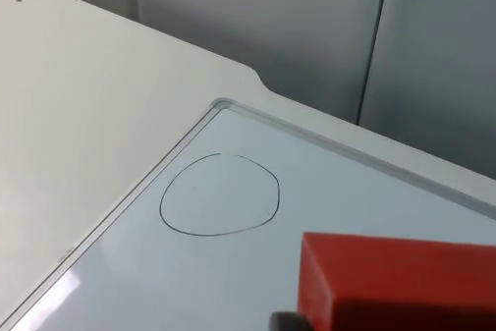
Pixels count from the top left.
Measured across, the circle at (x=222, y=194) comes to 5.1 inches.
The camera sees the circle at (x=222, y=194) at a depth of 26.4 inches.
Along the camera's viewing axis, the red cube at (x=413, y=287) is 3.9 inches out.
